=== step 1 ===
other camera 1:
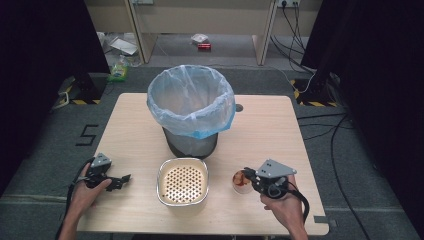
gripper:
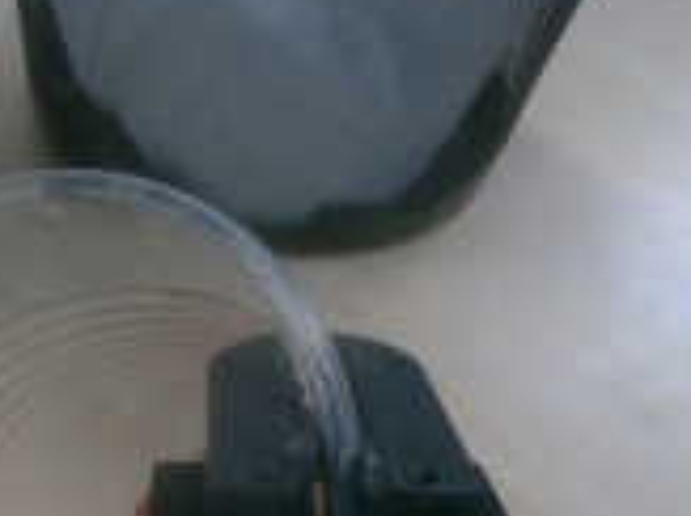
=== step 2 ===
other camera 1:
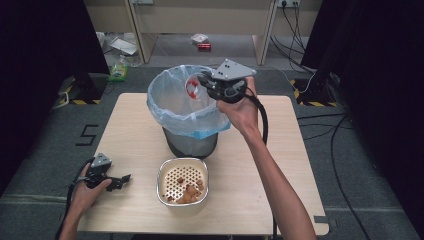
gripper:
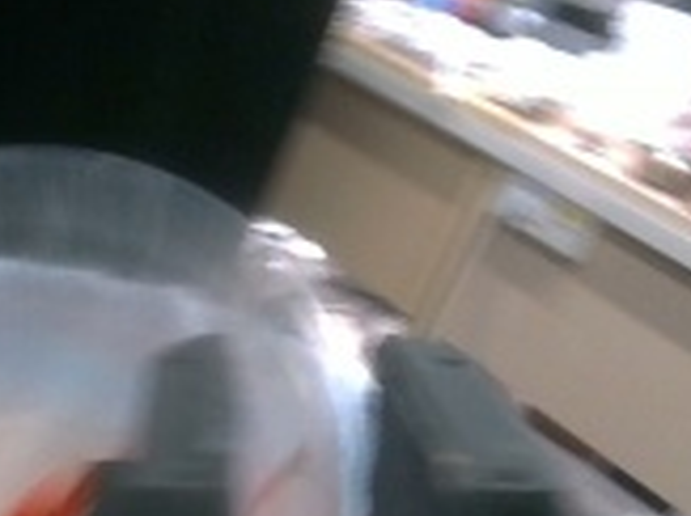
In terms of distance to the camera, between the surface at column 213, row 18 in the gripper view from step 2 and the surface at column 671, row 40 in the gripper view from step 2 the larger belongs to the surface at column 671, row 40 in the gripper view from step 2.
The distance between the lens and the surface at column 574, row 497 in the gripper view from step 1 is 28 cm.
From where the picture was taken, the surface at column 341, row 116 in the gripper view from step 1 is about 28 cm away.
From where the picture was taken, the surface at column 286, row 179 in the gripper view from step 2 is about 179 cm away.
